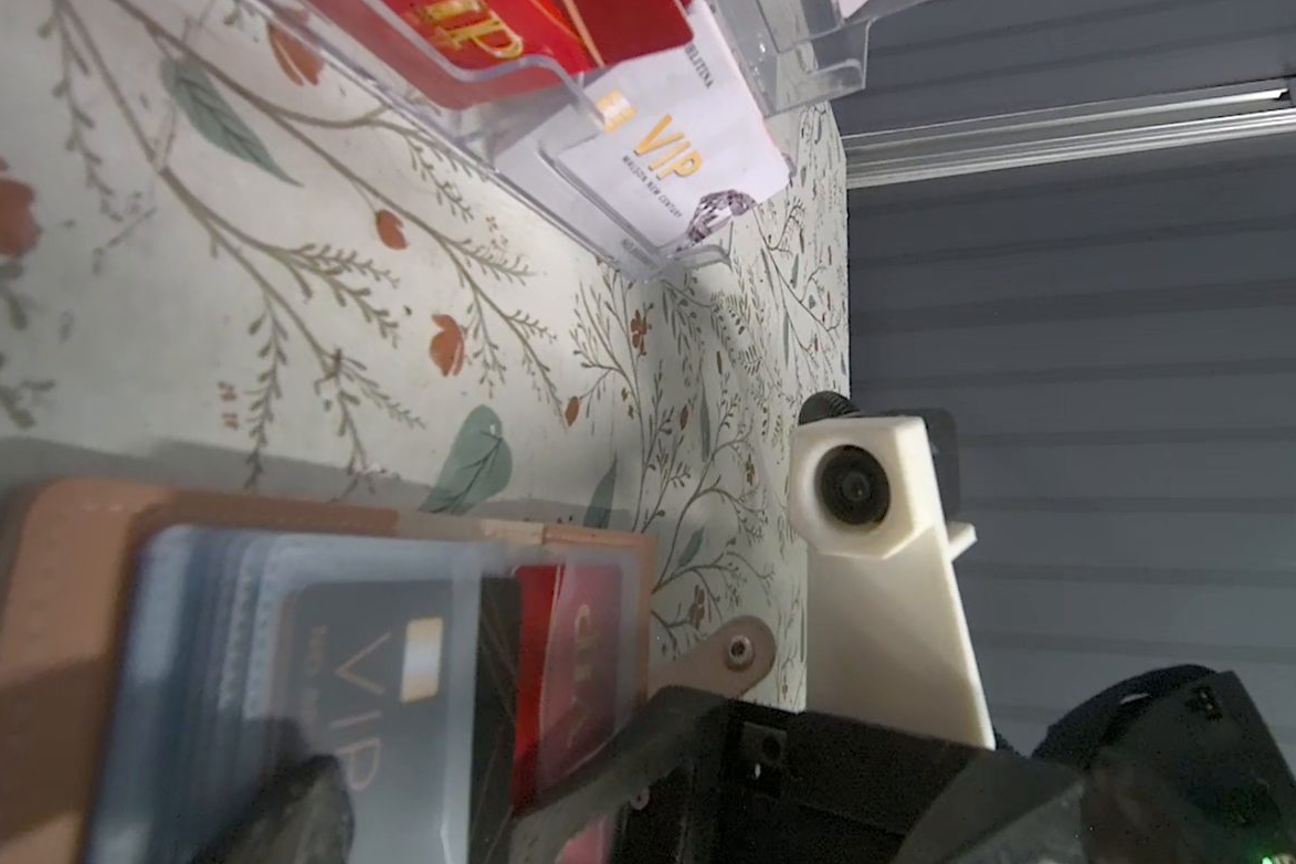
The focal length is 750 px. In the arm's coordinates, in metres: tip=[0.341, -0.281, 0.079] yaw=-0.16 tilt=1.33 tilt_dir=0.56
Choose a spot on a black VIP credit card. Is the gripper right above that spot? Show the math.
Black VIP credit card: at (386, 683)
Spot straight below the gripper: (383, 771)
Gap right in the picture ≈ -0.001 m
Gap up in the picture ≈ 0.012 m
Picture right, in the arm's axes = (cos(yaw), sin(yaw)) = (cos(-0.16), sin(-0.16)) = (0.987, -0.159)
Picture up, in the arm's axes = (-sin(yaw), cos(yaw)) = (0.159, 0.987)
Move = gap right × picture right + gap up × picture up = -0.001 × (0.987, -0.159) + 0.012 × (0.159, 0.987) = (0.001, 0.012) m
Target = tip + move = (0.341, -0.281) + (0.001, 0.012) = (0.342, -0.269) m
Distance to move = √(0.001² + 0.012²) = 0.012 m
Lined up (within 0.02 m)? 0.012 < 0.02, so yes
